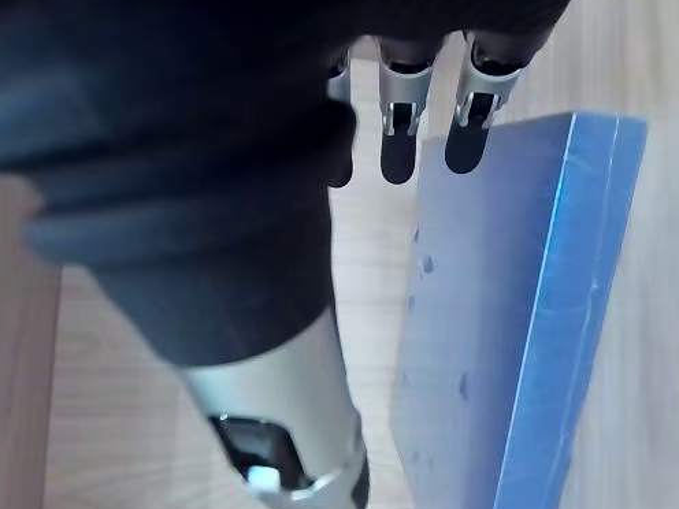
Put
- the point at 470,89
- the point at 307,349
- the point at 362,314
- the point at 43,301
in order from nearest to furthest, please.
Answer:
the point at 307,349
the point at 470,89
the point at 43,301
the point at 362,314

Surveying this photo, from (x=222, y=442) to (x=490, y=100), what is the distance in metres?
0.124

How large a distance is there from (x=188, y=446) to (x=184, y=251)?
43.6cm

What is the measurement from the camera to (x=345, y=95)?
5.11 inches

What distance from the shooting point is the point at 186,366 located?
2.48 inches

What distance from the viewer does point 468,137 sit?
0.495ft

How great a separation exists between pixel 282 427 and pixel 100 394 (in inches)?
16.69

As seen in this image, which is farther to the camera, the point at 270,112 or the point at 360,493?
the point at 360,493

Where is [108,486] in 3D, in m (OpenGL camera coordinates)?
(-0.222, -0.224, -0.399)

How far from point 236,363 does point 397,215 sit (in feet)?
1.417

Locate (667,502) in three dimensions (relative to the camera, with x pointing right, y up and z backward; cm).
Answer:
(11.7, -8.9, -14.2)

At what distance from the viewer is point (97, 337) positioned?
0.414 meters

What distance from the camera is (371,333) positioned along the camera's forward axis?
466mm

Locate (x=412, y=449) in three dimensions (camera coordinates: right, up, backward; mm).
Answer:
(67, -179, -373)

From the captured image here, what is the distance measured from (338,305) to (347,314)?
0.52 inches

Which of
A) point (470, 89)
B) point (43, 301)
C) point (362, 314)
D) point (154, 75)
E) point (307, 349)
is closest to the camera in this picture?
point (154, 75)

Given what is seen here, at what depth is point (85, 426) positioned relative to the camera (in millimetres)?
404

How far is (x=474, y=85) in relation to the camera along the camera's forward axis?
12.9 centimetres

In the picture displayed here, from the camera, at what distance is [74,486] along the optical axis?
0.394 metres

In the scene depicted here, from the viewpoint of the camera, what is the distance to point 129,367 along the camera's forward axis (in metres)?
0.418

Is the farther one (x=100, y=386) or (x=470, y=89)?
(x=100, y=386)

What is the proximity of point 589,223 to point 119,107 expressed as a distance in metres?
0.167
